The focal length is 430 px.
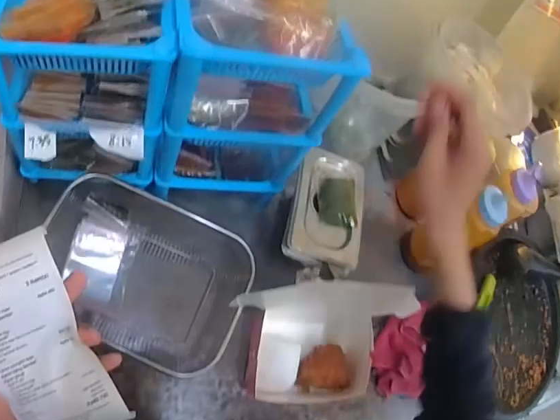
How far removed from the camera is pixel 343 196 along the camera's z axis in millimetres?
635

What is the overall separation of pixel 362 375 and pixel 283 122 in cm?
39.6

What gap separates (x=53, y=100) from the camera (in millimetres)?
459

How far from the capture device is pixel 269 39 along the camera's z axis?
42.9 cm

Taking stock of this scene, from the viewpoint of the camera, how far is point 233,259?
64.6 centimetres

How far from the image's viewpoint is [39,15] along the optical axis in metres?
0.301

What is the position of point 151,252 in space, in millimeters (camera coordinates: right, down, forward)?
(-185, 64, 599)

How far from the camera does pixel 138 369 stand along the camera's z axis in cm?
54.3

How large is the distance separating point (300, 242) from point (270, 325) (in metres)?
0.119

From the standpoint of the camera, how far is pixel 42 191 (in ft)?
1.884

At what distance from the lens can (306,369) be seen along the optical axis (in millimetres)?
595

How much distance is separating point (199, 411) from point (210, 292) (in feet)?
0.585

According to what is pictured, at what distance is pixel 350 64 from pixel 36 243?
346 millimetres

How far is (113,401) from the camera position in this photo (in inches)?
10.88

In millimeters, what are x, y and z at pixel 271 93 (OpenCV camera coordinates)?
(-8, -156, 567)

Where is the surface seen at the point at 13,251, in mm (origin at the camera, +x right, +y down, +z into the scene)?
(-183, 34, 254)
